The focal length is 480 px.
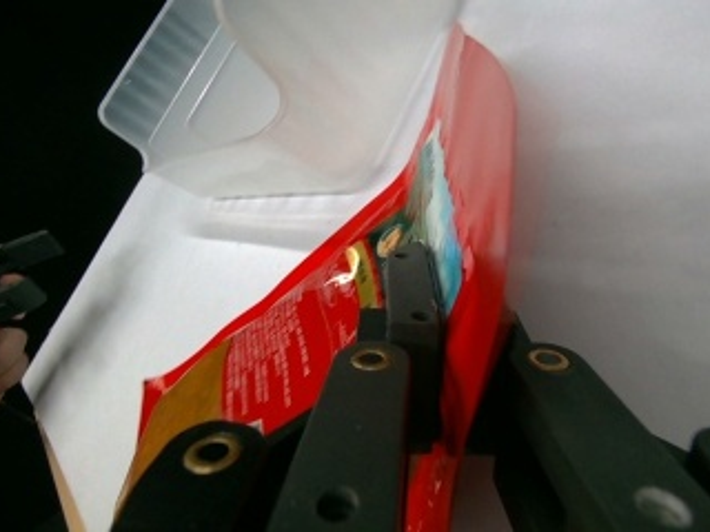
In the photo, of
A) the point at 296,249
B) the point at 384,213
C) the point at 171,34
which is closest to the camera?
the point at 384,213

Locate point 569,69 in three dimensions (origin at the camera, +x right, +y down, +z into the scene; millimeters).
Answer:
(73, -67, 158)

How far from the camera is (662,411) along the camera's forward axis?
95 millimetres

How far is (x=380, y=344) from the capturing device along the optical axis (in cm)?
7.7

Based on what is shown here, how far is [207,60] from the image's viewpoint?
0.314 metres

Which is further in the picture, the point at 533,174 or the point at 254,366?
the point at 254,366

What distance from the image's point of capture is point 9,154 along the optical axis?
85.1cm

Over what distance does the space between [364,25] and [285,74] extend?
45 mm

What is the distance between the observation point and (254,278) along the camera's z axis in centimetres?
26.0

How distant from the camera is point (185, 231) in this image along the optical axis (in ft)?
1.270

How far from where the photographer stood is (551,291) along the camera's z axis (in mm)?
126

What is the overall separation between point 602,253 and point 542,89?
0.239 feet

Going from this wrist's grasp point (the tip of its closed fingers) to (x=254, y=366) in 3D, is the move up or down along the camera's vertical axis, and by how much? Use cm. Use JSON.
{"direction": "down", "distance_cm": 3.2}

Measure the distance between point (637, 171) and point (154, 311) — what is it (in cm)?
31.9

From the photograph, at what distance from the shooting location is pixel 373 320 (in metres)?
0.096

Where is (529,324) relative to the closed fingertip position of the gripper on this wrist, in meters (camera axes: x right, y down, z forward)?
(0.030, 0.009, 0.015)

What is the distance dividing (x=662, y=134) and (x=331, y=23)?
0.402 feet

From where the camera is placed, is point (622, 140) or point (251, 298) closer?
point (622, 140)

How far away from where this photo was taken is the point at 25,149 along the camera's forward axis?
0.864 metres

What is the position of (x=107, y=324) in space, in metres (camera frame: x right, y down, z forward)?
(-0.210, 0.050, 0.426)

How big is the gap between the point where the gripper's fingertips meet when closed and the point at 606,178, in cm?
6.3

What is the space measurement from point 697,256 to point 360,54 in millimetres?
144

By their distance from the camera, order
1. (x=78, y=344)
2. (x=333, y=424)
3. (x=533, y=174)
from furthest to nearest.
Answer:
(x=78, y=344) → (x=533, y=174) → (x=333, y=424)

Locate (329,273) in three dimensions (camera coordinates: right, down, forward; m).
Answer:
(-0.010, 0.003, 0.189)

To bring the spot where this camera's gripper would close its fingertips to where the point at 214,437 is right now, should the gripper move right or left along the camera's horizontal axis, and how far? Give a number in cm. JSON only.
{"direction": "left", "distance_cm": 3.4}

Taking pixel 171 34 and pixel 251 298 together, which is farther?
pixel 171 34

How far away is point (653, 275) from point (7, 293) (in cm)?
41.6
